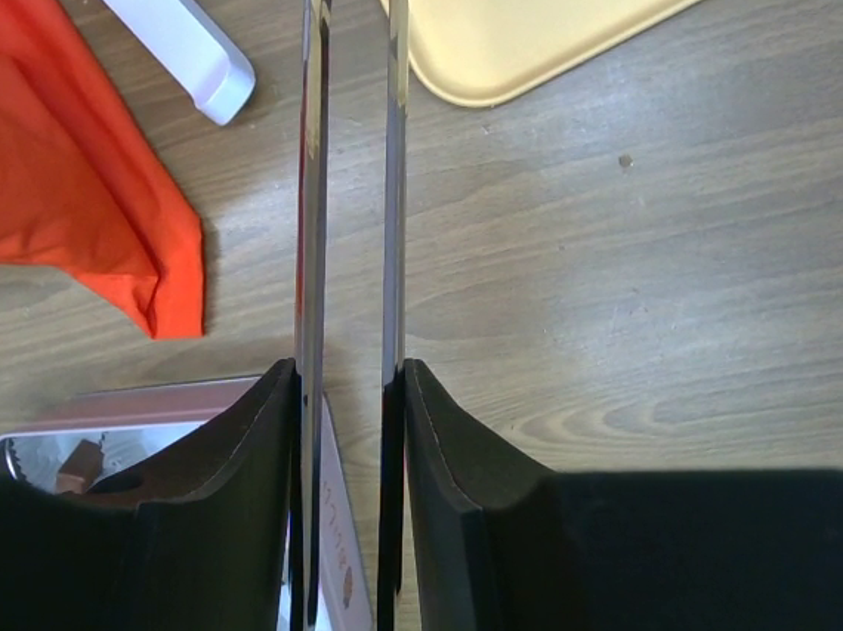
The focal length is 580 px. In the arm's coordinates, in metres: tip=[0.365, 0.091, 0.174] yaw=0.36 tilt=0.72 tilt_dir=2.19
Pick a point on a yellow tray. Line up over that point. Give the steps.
Yellow tray: pixel (506, 12)
Going straight down, the gripper lands at: (429, 281)
Offset right in the image: about 0.036 m
Offset up in the image: about 0.126 m
Image right, in the arm's axes = (cos(yaw), sin(yaw)) = (cos(0.36), sin(0.36)) = (0.936, 0.352)
Image up, in the arm's axes = (-sin(yaw), cos(yaw)) = (-0.352, 0.936)
Move = offset right * image right + offset up * image up = 0.036 * (0.936, 0.352) + 0.126 * (-0.352, 0.936) = (-0.011, 0.131) m
Goal = tip + move = (0.365, 0.091) + (-0.011, 0.131) = (0.354, 0.222) m
Distance to move = sqrt((-0.011)^2 + 0.131^2) = 0.131 m
Lined up before moving (within 0.02 m)? 0.131 >= 0.02, so no
